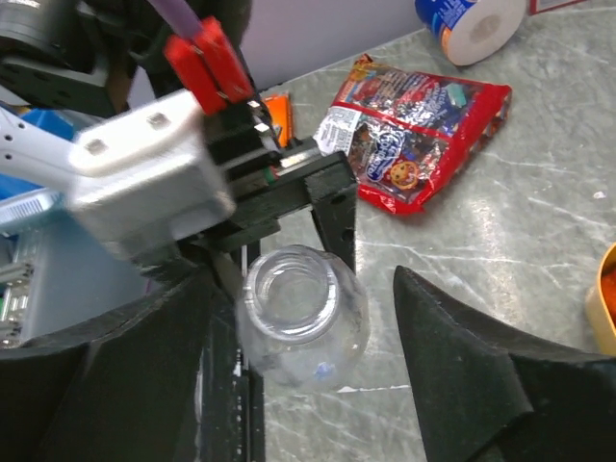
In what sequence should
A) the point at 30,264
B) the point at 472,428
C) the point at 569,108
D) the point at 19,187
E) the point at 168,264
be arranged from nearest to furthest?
the point at 472,428, the point at 168,264, the point at 569,108, the point at 19,187, the point at 30,264

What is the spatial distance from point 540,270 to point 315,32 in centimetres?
48.9

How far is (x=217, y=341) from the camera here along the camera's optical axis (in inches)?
21.65

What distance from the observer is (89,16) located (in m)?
0.161

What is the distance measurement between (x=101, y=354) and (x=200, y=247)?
4.79 inches

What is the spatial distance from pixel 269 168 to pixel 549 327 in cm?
38.1

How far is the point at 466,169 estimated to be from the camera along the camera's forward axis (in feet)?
1.589

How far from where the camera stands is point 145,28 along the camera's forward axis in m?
0.161

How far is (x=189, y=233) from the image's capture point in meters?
0.119

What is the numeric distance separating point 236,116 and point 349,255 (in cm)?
11.7

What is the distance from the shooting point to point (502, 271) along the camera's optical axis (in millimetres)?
429

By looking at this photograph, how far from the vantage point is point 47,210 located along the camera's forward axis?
0.704m

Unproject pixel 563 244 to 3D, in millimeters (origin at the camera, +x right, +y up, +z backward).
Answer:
(274, -18, -413)

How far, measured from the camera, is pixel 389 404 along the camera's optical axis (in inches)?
16.99

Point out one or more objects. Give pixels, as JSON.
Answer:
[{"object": "bottle", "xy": [303, 313]}]

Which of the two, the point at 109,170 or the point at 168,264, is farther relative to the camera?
the point at 168,264

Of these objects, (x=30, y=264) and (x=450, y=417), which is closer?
(x=450, y=417)

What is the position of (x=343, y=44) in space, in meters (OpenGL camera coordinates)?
(0.048, 0.314, -0.642)
